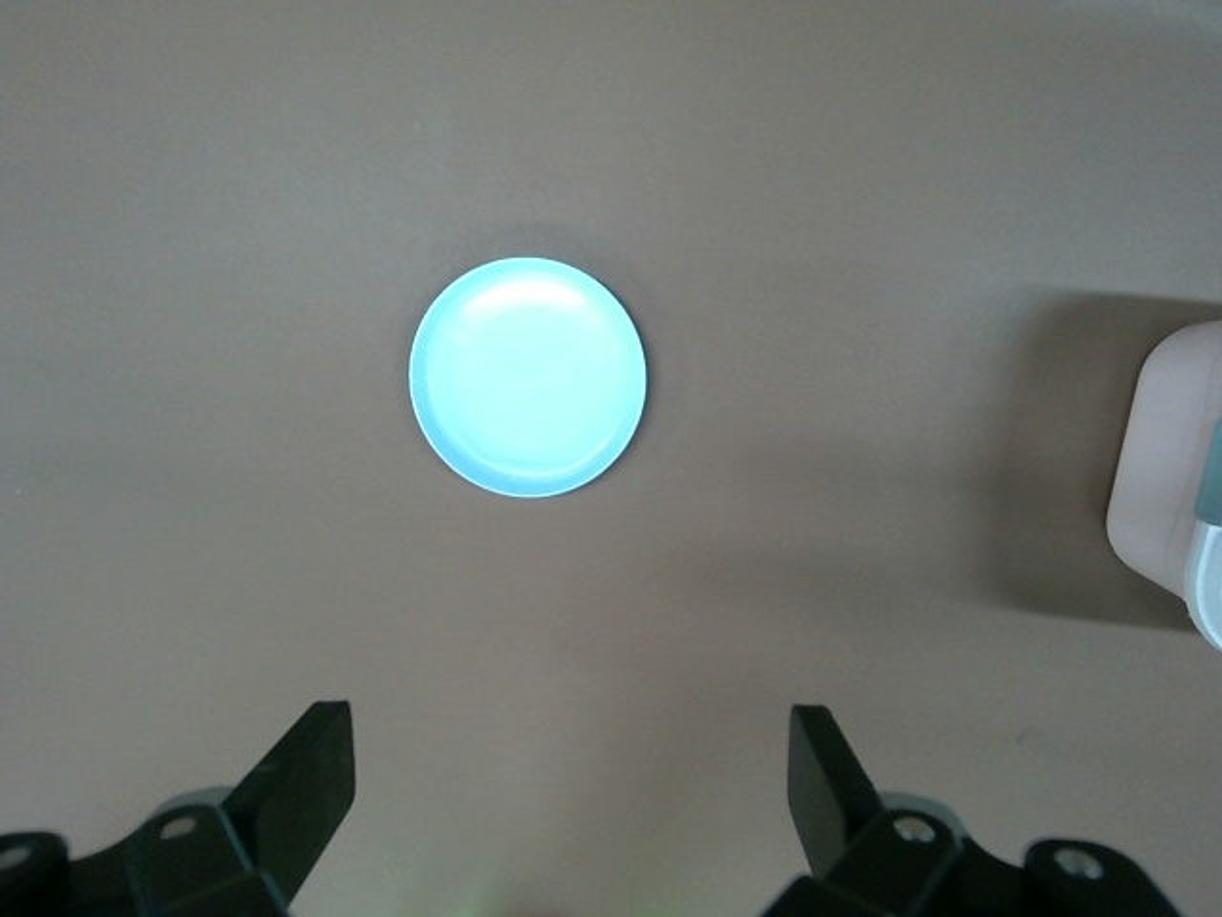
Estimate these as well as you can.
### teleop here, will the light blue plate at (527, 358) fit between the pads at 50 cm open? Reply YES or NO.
YES

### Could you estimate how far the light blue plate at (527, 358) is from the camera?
Close to 0.583 m.

